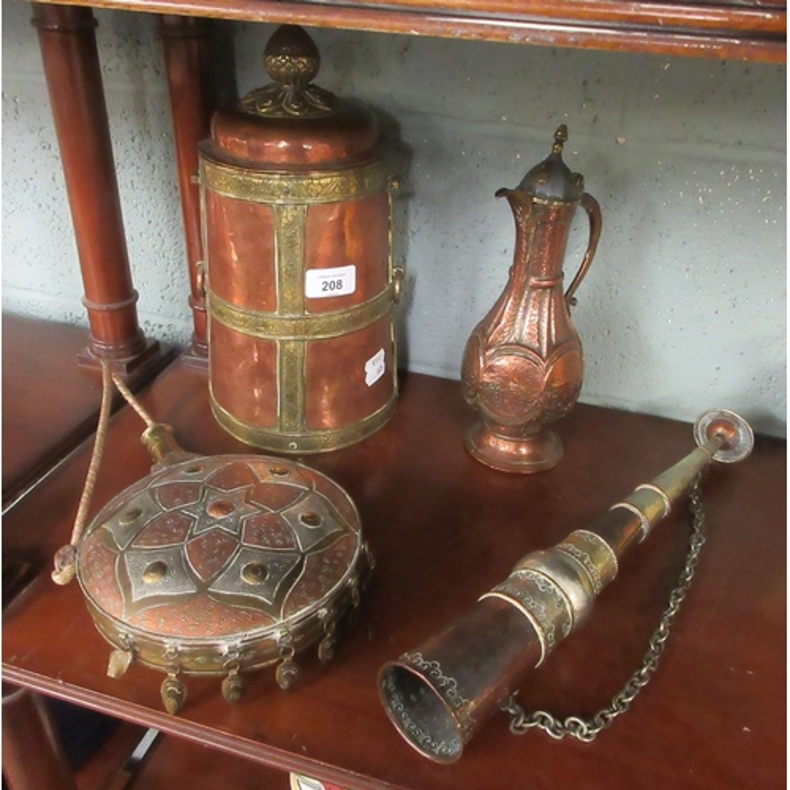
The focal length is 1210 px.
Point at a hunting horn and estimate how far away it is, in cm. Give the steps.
Position in the image: (534, 609)
Edges: (402, 732), (743, 419)
Span in the image = sqrt((743 - 402)**2 + (732 - 419)**2) = 463 px
Physical span ~ 29.7 cm
Depth = focal length * physical span / span in the image = 1210 * 29.7 / 463 = 77.6 cm
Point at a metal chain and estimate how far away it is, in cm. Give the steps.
Position in the image: (648, 661)
Edges: (560, 740), (699, 481)
Span in the image = sqrt((699 - 560)**2 + (740 - 481)**2) = 294 px
Physical span ~ 19.0 cm
Depth = focal length * physical span / span in the image = 1210 * 19.0 / 294 = 78.2 cm
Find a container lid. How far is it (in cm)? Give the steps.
Position in the image: (293, 116)
Edges: (215, 114), (375, 119)
Span in the image = sqrt((375 - 215)**2 + (119 - 114)**2) = 160 px
Physical span ~ 11.9 cm
Depth = focal length * physical span / span in the image = 1210 * 11.9 / 160 = 90.0 cm
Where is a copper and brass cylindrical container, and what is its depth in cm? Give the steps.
Position in the image: (297, 263)
Edges: (288, 26), (307, 449)
Span in the image = sqrt((307 - 288)**2 + (449 - 26)**2) = 423 px
Physical span ~ 32.7 cm
Depth = focal length * physical span / span in the image = 1210 * 32.7 / 423 = 93.5 cm
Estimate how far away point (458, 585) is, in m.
0.883
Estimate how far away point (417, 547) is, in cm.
91.5
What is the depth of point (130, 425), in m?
1.048
